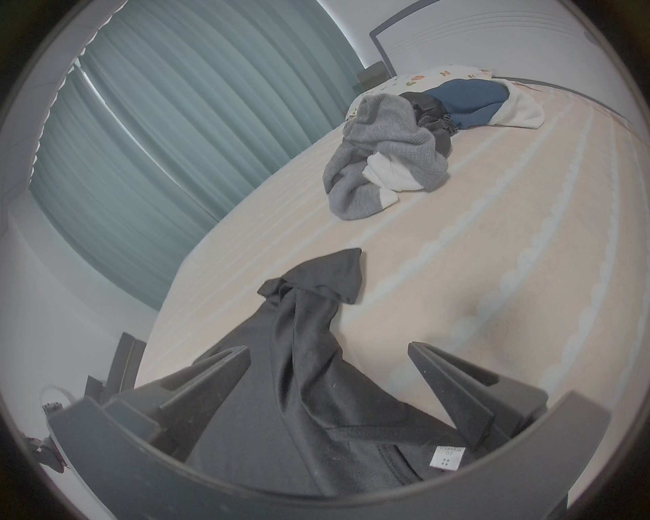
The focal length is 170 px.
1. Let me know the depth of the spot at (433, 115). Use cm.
23.5 cm.
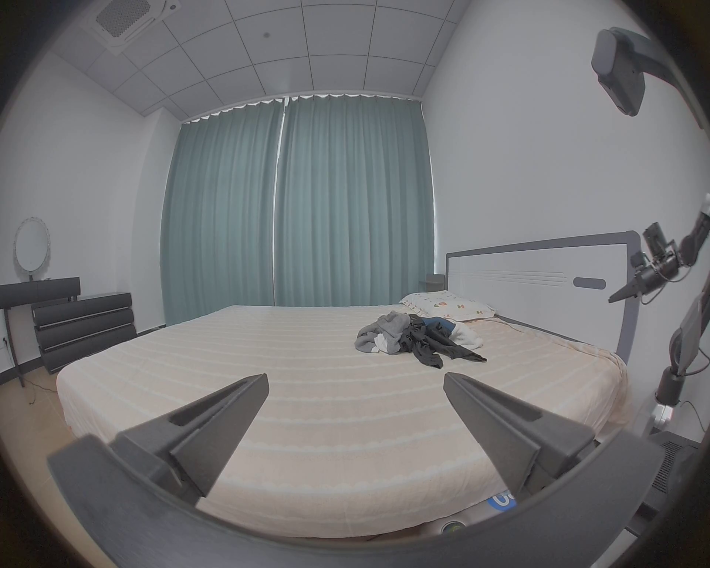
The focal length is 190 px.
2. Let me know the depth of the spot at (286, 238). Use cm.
186.6 cm.
